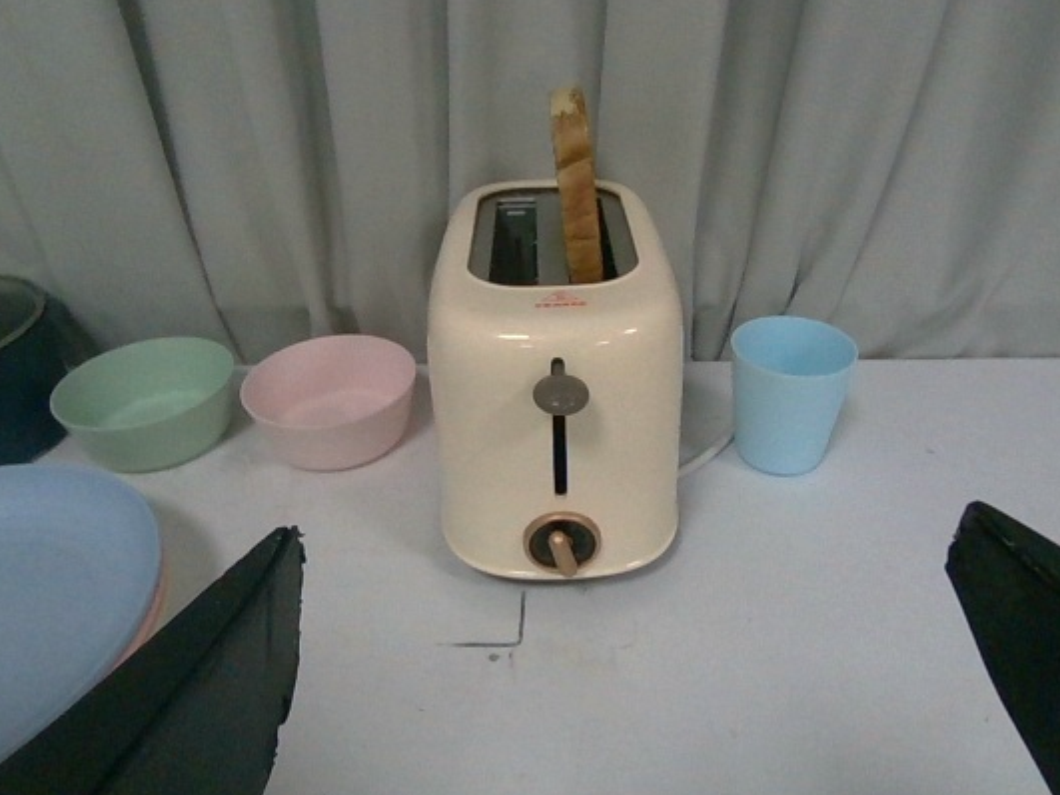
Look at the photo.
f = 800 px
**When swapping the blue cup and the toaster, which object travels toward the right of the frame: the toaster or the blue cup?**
The toaster.

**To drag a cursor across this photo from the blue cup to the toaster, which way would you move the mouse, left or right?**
Left.

